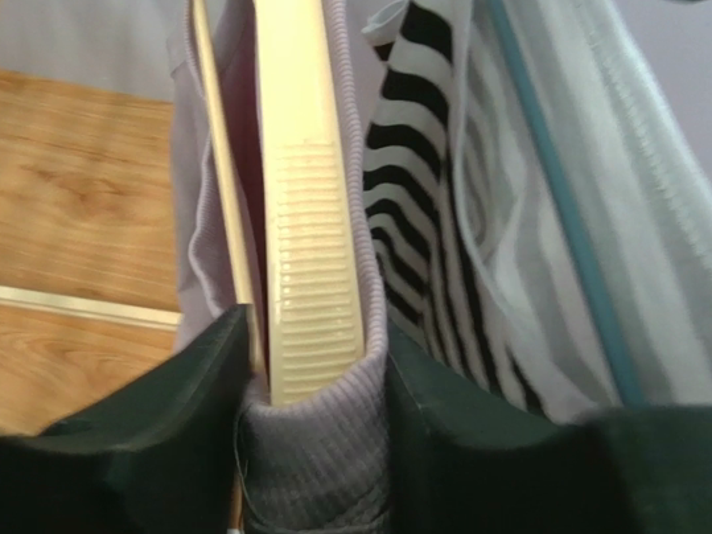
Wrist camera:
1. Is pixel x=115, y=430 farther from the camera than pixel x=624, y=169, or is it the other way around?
Pixel x=624, y=169, it's more distant.
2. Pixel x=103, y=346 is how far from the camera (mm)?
569 millimeters, roughly.
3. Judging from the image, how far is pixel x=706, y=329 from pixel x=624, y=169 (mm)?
Looks like 53 millimeters.
